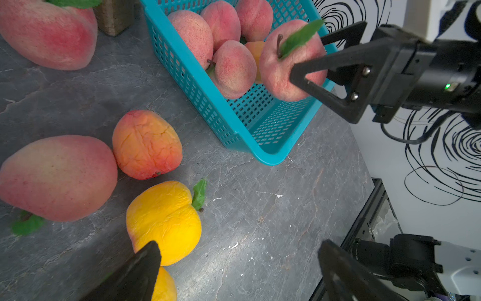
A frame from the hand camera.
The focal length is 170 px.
the creased orange-red peach at (147, 146) offset from gripper (L/R) = Left 92 mm
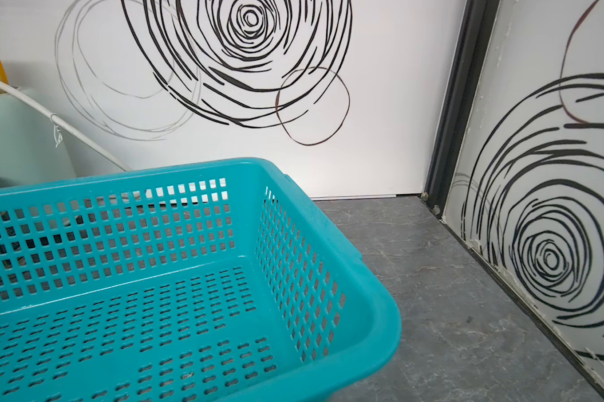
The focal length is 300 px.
the basket at (179, 287) offset from gripper (L/R) = Left 128 mm
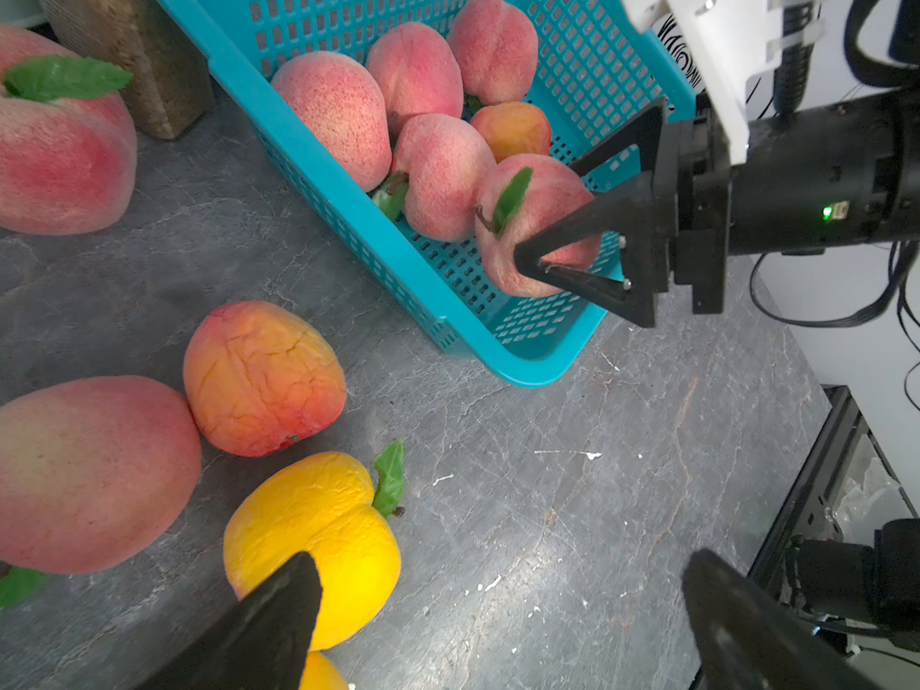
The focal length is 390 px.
the yellow-orange peach at (513, 127) offset from gripper (L/R) = Right 10 mm
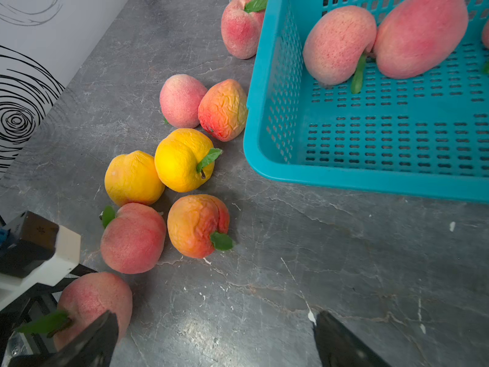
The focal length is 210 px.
the basket at (421, 135) offset from gripper (L/R) = Right 218 mm
